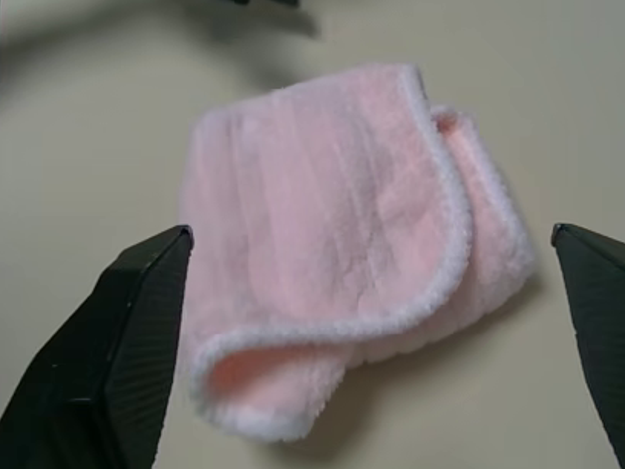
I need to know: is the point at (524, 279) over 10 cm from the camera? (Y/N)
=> Y
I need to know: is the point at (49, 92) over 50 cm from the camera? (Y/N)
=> N
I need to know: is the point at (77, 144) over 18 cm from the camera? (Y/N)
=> Y
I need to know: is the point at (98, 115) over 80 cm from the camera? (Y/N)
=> N
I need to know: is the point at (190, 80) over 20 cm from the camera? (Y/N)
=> Y
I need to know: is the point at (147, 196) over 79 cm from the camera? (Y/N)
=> N
